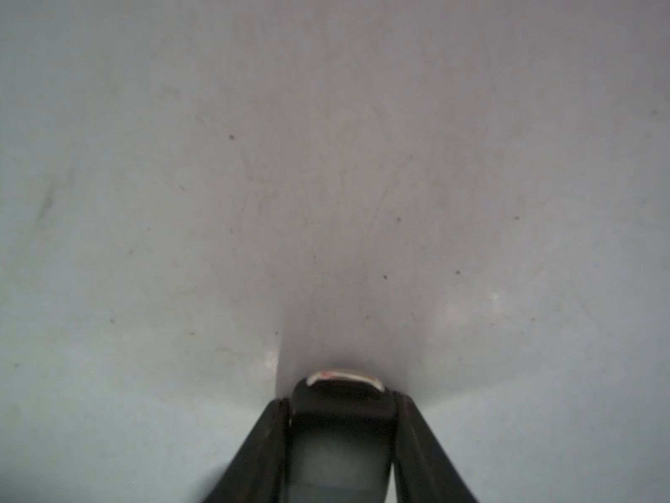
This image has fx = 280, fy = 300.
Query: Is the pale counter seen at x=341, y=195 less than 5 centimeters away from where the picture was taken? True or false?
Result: false
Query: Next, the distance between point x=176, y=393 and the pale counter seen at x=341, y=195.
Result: 8.4 centimeters
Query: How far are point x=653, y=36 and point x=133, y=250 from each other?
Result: 13.1 centimeters
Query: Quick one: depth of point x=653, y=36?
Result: 5.7 centimeters
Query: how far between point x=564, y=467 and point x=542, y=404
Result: 3.0 centimeters
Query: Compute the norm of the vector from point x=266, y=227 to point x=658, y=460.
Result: 14.9 centimeters
